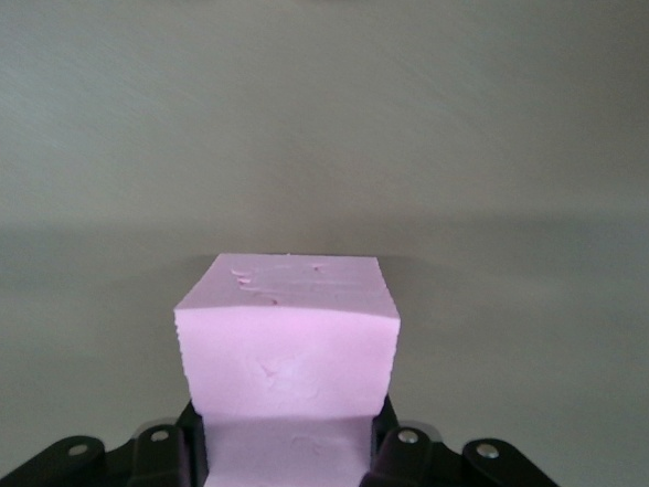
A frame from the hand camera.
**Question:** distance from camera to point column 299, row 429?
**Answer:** Estimated at 0.122 m.

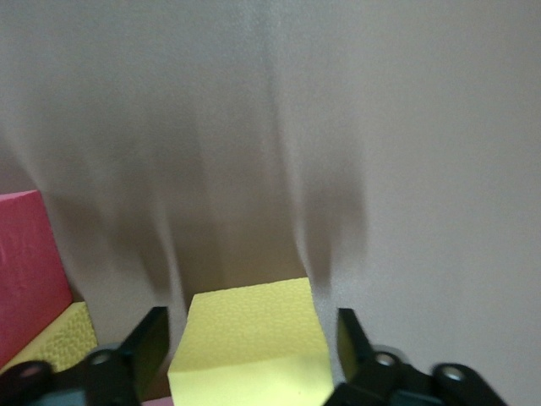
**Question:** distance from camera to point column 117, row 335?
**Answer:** Estimated at 0.172 m.

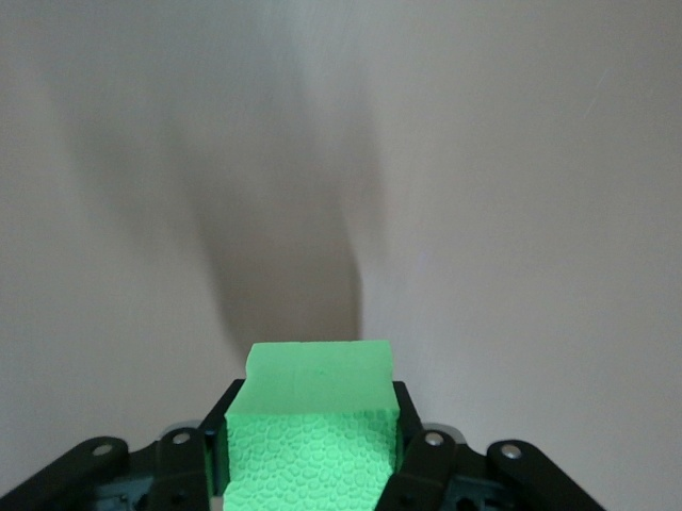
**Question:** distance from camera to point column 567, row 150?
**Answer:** Estimated at 0.210 m.

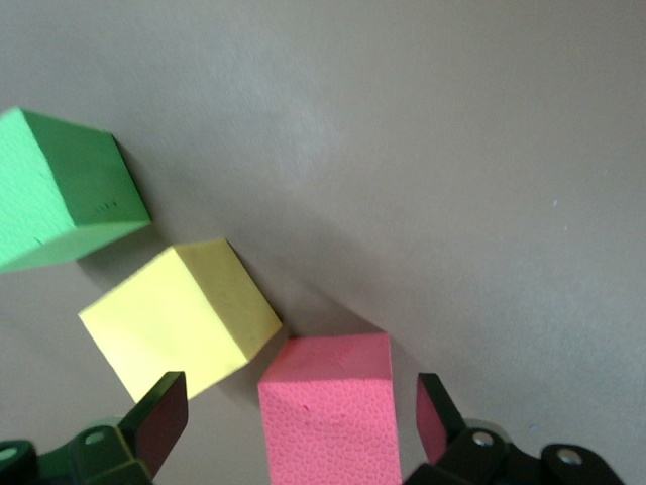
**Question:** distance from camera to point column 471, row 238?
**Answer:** Estimated at 0.215 m.

